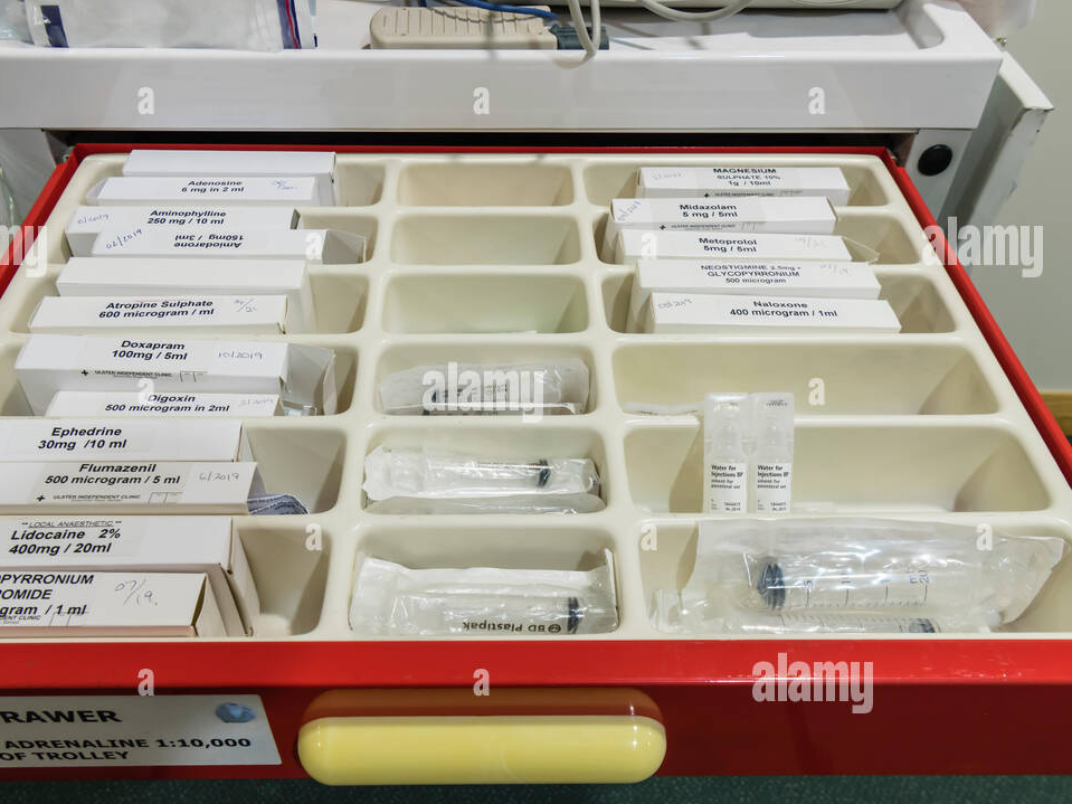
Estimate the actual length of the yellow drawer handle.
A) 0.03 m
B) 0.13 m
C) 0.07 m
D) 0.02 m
B
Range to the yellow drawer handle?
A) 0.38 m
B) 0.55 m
A
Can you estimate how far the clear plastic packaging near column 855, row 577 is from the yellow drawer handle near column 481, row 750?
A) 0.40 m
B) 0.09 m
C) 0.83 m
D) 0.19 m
D
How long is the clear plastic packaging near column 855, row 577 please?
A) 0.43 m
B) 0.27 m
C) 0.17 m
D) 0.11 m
C
